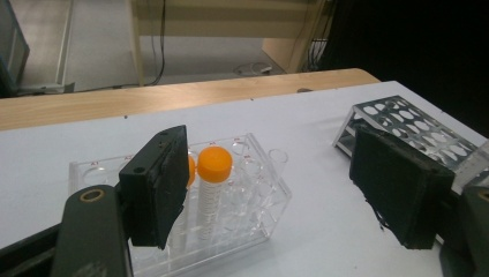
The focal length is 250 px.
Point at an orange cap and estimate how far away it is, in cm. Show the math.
Position in the image: (215, 164)
Edges: (211, 181), (217, 147)
Span in pixels = √((217 - 211)² + (181 - 147)²) = 35 px
Physical span ≈ 2.1 cm
Distance from the camera = focal length · physical span / span in pixels = 250 · 2.1 / 35 = 15.0 cm
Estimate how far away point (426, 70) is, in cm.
104.2
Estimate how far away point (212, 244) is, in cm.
22.0
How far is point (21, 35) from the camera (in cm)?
146.0
